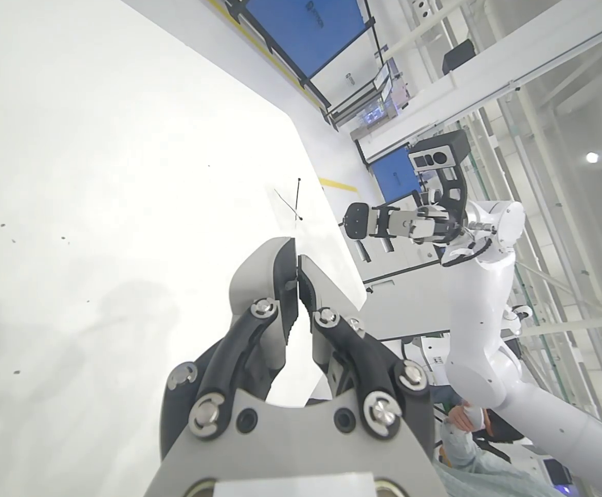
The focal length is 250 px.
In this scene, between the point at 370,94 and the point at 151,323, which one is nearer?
the point at 151,323

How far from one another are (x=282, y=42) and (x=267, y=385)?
10.405ft

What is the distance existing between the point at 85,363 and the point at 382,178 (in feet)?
13.825

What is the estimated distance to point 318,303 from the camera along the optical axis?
0.099 m

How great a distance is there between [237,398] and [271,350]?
0.030m

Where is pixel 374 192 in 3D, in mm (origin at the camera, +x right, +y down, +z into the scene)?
(1206, -919, 3937)

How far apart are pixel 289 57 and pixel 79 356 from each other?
10.724 ft

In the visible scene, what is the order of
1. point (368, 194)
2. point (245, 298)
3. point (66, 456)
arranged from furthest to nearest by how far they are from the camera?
point (368, 194) > point (66, 456) > point (245, 298)

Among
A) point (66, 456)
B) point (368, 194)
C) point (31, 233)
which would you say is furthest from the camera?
point (368, 194)

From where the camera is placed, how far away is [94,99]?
22.4 centimetres

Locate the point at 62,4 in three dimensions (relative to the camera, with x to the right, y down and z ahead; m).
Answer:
(-0.249, -0.256, 0.223)

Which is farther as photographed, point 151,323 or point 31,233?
point 151,323

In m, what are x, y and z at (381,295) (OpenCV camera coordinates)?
(0.359, 0.210, 1.059)

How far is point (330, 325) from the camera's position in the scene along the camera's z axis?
8.9cm

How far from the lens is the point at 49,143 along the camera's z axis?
0.181m

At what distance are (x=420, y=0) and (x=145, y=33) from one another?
4170 mm

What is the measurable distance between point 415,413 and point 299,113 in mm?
3099

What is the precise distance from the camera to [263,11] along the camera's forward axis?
208.7 cm

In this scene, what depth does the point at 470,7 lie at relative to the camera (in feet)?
9.540

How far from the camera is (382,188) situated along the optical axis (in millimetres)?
3943

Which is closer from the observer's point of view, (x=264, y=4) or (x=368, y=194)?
(x=264, y=4)

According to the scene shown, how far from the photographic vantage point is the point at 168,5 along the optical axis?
1436 mm

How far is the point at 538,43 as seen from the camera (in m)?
2.184
